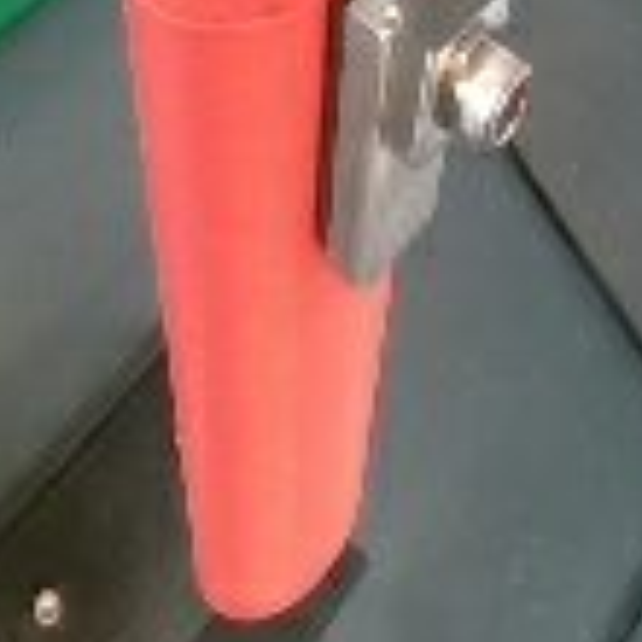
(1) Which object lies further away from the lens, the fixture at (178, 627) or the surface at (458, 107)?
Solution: Farther: the fixture at (178, 627)
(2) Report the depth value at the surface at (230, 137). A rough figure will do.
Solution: 12 centimeters or so.
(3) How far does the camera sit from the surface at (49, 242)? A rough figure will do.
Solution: It's 38 centimeters away.
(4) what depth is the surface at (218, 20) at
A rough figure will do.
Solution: Depth: 11 centimeters.
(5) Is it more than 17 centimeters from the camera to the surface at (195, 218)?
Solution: no
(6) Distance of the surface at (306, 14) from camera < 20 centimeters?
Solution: yes
